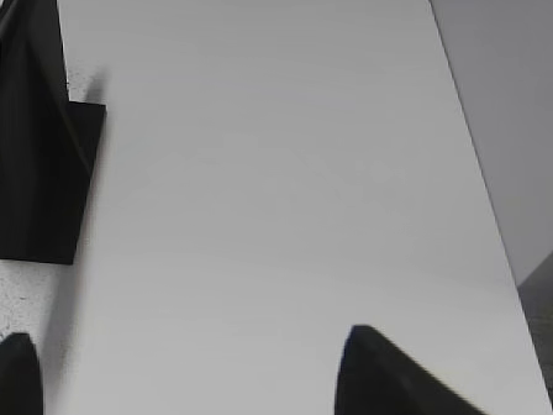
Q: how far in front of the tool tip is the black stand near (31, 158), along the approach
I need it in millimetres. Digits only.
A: 272
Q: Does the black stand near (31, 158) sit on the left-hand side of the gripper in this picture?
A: yes
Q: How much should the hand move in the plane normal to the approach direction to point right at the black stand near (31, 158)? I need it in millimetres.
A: left 97, down 30
